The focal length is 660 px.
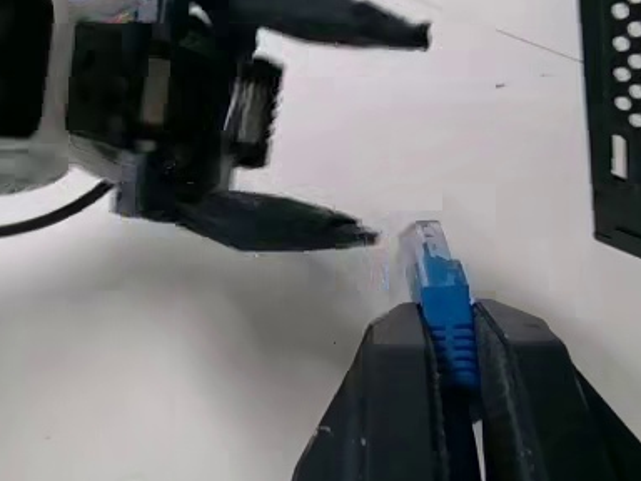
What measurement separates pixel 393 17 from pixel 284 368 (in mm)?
138

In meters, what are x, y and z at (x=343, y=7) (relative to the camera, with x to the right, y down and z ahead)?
(0.006, -0.059, 0.170)

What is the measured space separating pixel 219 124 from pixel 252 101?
0.039 feet

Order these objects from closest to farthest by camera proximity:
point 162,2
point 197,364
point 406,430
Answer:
1. point 406,430
2. point 162,2
3. point 197,364

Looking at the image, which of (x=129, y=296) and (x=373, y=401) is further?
(x=129, y=296)

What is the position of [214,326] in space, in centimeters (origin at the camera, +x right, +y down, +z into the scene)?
(-4.4, 3.6, 28.0)

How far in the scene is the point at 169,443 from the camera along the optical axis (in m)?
0.244

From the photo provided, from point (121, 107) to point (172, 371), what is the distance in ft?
0.404

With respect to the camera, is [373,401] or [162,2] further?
[162,2]

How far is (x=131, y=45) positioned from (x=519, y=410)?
15.1 cm

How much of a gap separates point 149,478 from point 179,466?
0.012 meters

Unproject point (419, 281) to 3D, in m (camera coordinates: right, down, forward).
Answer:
(0.015, 0.006, 0.098)

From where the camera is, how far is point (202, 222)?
193 millimetres

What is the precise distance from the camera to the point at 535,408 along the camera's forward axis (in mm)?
66

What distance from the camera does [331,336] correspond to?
254 millimetres

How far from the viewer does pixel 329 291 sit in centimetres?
27.2

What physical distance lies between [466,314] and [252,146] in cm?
12.7

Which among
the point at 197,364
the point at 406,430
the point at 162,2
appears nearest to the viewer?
the point at 406,430

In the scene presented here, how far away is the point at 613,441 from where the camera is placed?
0.210 ft

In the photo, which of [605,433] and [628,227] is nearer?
[605,433]

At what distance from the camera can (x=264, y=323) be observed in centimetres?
27.1

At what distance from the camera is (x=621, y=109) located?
0.579ft

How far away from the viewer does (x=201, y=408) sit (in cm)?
25.1
